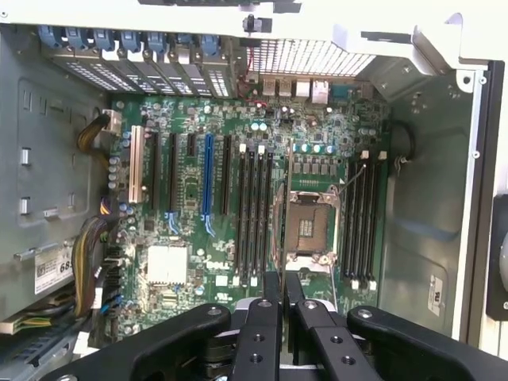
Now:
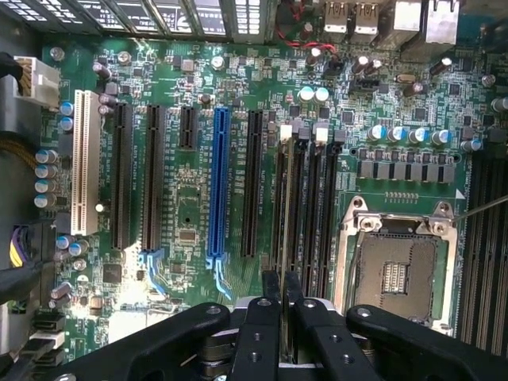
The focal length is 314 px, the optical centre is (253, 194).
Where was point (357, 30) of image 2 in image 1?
[280, 94]
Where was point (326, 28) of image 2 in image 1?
[264, 93]
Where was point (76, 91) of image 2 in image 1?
[132, 126]
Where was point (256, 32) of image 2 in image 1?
[226, 95]
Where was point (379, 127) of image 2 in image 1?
[295, 144]
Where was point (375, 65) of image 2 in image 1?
[291, 111]
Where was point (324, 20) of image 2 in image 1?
[262, 88]
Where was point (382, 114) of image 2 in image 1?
[298, 137]
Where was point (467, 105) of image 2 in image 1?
[345, 132]
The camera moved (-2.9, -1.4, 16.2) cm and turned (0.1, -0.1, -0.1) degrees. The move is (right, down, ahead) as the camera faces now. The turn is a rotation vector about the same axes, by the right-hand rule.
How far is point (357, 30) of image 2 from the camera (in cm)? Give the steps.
Same point in image 1: (280, 94)
Lens distortion: small
Corrected for the turn = (280, 94) rotated by (-0.1, 0.1, 0.1) degrees = (281, 95)
Disparity in x = 281 - 357 = -76 px
Pixels from centre = 281 - 253 = 28 px
Depth = (focal length * move right - pixels from centre * move ahead) / disparity = (314 * (-2.9) - 28 * 16.2) / (-76) = (-910.6 - 453.6) / (-76) = -1364.2 / (-76) = 17.9 cm
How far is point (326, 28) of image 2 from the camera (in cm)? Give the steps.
Same point in image 1: (264, 93)
Lens distortion: small
Corrected for the turn = (264, 93) rotated by (-0.1, 0.1, 0.1) degrees = (265, 94)
Disparity in y = 94 - 28 = 66 px
Pixels from centre = 94 - 194 = -100 px
Depth = (focal length * move down - pixels from centre * move ahead) / disparity = (314 * (-1.4) - (-100) * 16.2) / 66 = (-439.6 - (-1620)) / 66 = 1180.4 / 66 = 17.9 cm
